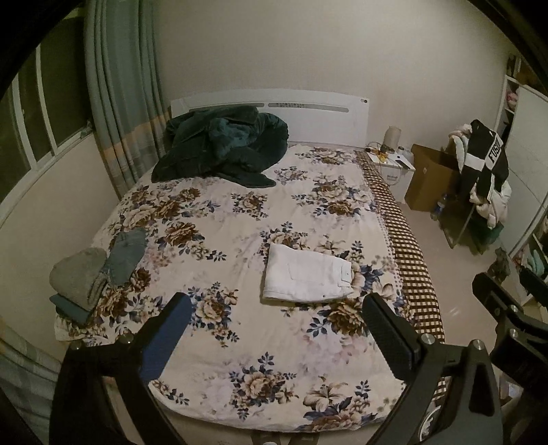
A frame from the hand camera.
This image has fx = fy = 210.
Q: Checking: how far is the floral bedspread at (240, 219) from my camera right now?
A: 1.19 metres
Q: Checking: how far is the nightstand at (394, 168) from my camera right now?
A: 1.94 metres
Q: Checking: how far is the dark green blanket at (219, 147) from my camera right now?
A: 1.39 metres
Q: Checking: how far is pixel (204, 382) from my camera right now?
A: 0.61 metres
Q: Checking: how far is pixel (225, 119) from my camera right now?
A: 1.54 metres
